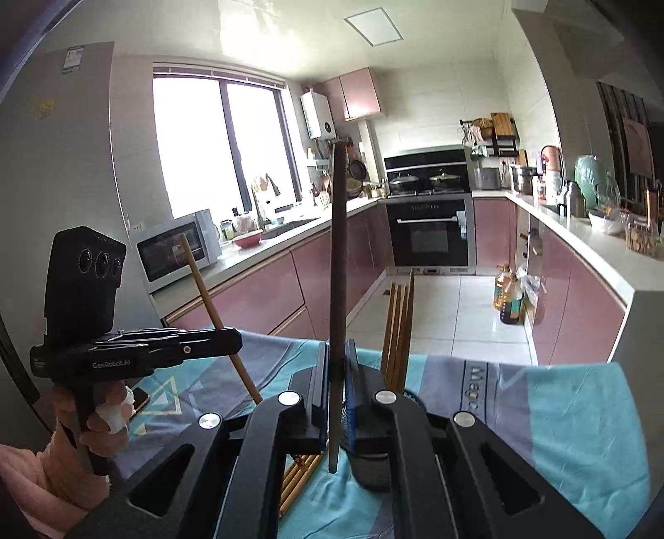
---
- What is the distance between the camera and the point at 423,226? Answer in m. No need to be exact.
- 2.2 meters.
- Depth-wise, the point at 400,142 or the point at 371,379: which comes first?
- The point at 371,379.
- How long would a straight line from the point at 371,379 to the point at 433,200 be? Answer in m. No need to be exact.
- 2.3 meters.
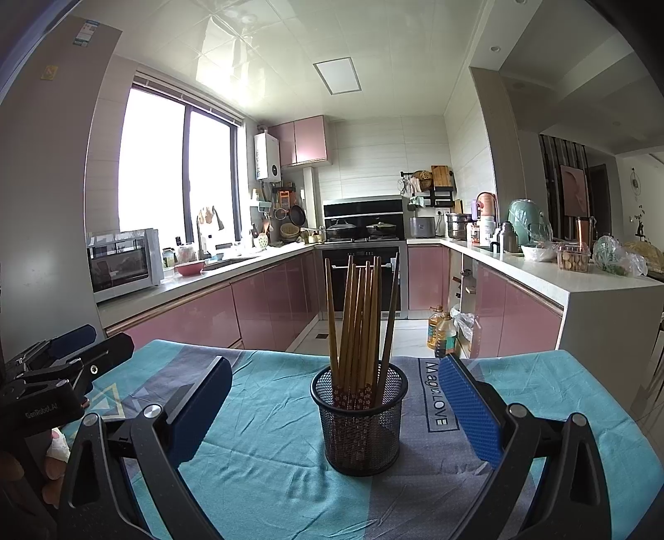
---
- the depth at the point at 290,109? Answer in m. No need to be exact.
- 2.2 meters.
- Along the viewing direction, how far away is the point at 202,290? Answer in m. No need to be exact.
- 1.0 meters.
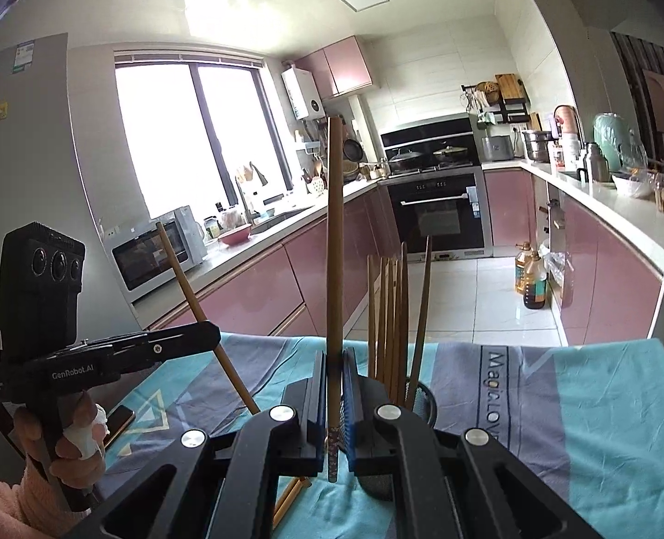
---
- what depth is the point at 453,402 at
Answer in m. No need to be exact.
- 0.3 meters.
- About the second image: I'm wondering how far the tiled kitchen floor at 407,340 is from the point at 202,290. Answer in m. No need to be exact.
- 1.6 meters.
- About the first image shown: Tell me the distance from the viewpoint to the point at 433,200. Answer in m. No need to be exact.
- 2.1 meters.
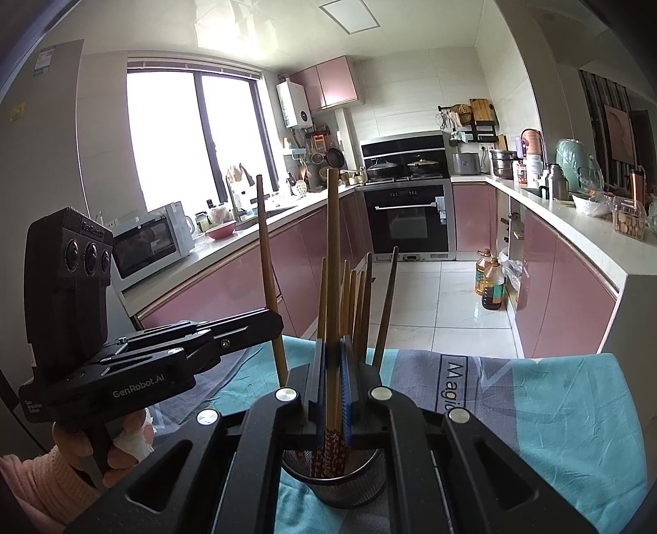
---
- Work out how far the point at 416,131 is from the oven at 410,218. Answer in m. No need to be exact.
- 1.0 meters.
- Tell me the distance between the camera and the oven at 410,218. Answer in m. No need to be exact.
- 2.2 meters.
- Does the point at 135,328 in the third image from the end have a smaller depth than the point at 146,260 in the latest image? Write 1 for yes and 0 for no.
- 1
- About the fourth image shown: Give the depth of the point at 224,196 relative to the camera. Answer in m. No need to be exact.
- 1.7 meters.
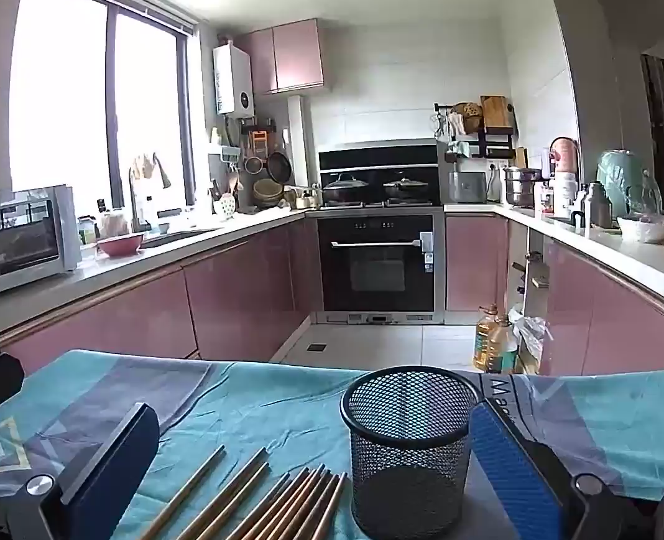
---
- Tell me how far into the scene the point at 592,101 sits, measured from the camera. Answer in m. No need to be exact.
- 1.4 meters.
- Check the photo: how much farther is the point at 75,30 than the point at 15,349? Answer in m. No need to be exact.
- 0.7 meters.
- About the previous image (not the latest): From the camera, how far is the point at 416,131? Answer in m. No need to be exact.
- 2.2 meters.
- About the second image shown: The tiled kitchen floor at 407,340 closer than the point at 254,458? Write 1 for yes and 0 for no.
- 0
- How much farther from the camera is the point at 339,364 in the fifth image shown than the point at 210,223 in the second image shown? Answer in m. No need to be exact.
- 0.5 meters.
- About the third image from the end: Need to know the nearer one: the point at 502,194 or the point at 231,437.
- The point at 231,437.
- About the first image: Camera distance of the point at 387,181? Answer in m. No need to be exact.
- 2.5 meters.
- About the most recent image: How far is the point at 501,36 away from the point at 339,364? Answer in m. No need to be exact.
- 2.7 meters.
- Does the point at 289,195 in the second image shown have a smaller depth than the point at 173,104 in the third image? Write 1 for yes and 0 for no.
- 0
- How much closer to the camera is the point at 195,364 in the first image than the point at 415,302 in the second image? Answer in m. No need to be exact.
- 1.9 meters.
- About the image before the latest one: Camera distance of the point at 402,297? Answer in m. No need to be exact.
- 1.9 meters.
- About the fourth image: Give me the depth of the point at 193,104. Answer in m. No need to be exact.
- 1.3 meters.
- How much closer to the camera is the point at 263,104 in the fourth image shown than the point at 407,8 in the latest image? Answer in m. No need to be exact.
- 0.3 meters.
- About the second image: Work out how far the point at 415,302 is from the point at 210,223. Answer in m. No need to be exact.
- 1.9 meters.
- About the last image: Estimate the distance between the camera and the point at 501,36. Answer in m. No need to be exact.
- 2.4 meters.
